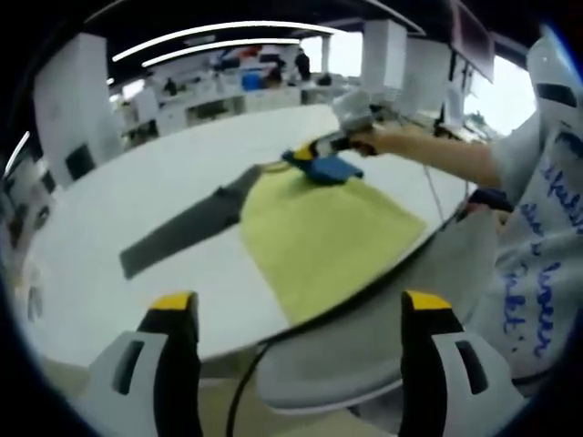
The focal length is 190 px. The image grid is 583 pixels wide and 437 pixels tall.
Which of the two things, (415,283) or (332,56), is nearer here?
(415,283)

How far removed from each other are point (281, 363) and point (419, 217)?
0.430 m

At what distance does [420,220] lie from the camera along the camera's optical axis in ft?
1.317

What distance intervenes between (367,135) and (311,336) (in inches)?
13.88

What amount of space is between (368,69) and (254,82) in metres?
3.103

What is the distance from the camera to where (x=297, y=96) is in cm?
238.3

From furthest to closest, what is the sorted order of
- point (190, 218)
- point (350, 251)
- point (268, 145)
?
point (268, 145) → point (190, 218) → point (350, 251)

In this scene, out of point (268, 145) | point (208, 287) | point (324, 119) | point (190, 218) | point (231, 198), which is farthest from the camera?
point (324, 119)

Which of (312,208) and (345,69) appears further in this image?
(345,69)

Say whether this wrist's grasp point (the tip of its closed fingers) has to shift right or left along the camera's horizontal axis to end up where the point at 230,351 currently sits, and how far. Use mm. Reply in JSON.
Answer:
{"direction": "left", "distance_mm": 92}

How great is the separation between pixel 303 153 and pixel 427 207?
0.362 m

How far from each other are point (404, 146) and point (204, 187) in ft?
1.641

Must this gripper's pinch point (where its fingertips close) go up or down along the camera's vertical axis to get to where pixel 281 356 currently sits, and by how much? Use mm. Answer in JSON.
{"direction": "down", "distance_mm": 150}

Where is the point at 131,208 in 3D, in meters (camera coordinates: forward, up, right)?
(0.424, 0.012, -0.503)

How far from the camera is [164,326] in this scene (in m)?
0.062

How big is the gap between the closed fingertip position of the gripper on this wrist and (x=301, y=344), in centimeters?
17.7

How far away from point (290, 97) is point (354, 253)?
103.32 inches

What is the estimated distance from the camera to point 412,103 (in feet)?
12.515

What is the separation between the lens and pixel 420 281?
30.4 cm

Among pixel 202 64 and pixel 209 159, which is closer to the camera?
pixel 209 159

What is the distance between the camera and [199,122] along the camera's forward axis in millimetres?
2756

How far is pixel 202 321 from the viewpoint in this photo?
237mm

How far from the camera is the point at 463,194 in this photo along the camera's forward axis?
1.633 ft

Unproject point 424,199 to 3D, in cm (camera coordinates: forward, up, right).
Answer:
(46.7, 3.7, 35.7)

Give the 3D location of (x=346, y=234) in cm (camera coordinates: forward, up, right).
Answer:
(37.5, -4.3, 9.6)

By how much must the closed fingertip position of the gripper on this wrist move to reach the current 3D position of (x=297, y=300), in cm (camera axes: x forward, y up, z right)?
(15.0, -8.3, 0.1)

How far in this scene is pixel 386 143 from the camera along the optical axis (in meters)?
0.316
